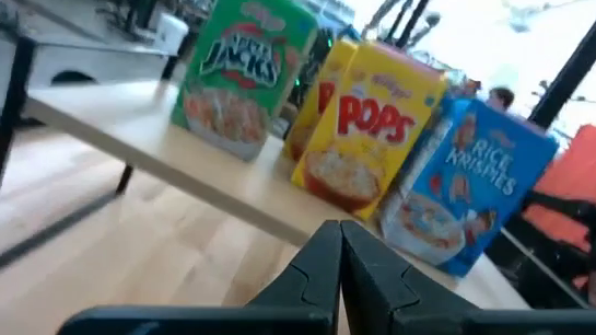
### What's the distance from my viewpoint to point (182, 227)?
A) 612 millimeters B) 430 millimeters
B)

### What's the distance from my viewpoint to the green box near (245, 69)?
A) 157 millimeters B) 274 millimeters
B)

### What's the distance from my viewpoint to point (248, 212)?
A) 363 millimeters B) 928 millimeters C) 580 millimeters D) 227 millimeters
D)

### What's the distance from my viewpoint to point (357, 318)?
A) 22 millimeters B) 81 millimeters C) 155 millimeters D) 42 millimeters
B)

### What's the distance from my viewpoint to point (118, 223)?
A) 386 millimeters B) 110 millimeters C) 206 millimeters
A)

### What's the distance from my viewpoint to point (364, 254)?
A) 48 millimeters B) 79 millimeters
B)

